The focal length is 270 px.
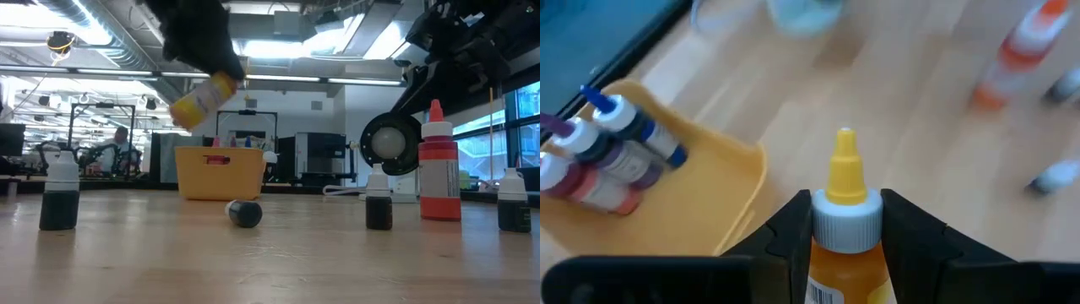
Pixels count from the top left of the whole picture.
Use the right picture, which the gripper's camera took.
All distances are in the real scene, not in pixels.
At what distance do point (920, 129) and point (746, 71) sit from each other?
0.237 metres

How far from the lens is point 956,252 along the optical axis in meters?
0.060

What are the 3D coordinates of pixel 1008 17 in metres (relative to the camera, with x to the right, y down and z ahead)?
(0.258, -0.182, 0.356)

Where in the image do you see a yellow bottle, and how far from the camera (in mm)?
[843,212], 88 mm

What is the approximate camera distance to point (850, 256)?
94 millimetres

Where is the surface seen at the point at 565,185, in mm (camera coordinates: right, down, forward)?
(-205, 25, 224)

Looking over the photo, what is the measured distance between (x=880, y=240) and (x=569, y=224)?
0.304 metres

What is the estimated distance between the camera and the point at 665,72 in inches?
15.53

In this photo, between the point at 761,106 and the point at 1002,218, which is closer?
the point at 1002,218

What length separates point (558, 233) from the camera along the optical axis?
241 mm

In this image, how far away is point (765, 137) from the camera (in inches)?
12.67

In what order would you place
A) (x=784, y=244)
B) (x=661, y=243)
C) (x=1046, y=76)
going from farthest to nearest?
(x=1046, y=76) → (x=661, y=243) → (x=784, y=244)

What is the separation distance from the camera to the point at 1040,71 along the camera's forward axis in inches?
12.26

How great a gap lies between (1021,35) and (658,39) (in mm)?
464

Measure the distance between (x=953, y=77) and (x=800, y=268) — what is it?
32.8 centimetres

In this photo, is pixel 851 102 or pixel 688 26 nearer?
pixel 851 102

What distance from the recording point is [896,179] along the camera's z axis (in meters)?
0.278

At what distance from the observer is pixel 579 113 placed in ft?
0.849
